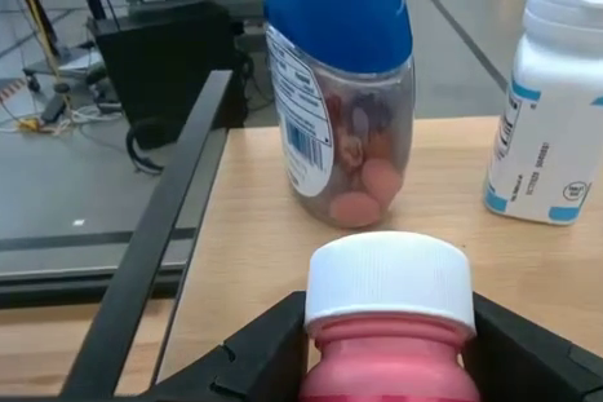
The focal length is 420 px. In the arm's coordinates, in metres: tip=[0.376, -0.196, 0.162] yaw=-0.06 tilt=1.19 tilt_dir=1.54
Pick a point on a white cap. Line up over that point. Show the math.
White cap: at (389, 277)
Going straight down, the gripper lands at: (388, 356)
Error right in the image ≈ 0.000 m
Error up in the image ≈ -0.014 m (measured parallel to the ground, though from here the point appears above the landing spot)
Image right, in the arm's axes = (cos(yaw), sin(yaw)) = (cos(-0.06), sin(-0.06)) = (0.998, -0.060)
Image up, in the arm's axes = (-sin(yaw), cos(yaw)) = (0.060, 0.998)
Move = error right × image right + error up × image up = 0.000 × (0.998, -0.060) + (-0.014) × (0.060, 0.998) = (-0.001, -0.014) m
Goal = tip + move = (0.376, -0.196) + (-0.001, -0.014) = (0.375, -0.210) m
Length of the move = √((-0.001)² + (-0.014)²) = 0.014 m
Lined up before the move (within 0.02 m)? 0.014 < 0.02, so yes
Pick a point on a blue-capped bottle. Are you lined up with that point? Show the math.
Blue-capped bottle: at (345, 105)
Going straight down, the gripper lands at: (388, 356)
Error right in the image ≈ -0.009 m
Error up in the image ≈ 0.056 m
Image right, in the arm's axes = (cos(yaw), sin(yaw)) = (cos(-0.06), sin(-0.06)) = (0.998, -0.060)
Image up, in the arm's axes = (-sin(yaw), cos(yaw)) = (0.060, 0.998)
Move = error right × image right + error up × image up = -0.009 × (0.998, -0.060) + 0.056 × (0.060, 0.998) = (-0.006, 0.056) m
Goal = tip + move = (0.376, -0.196) + (-0.006, 0.056) = (0.370, -0.140) m
Length of the move = √((-0.006)² + 0.056²) = 0.056 m
Lined up (within 0.02 m)? 0.056 ≥ 0.02, so no
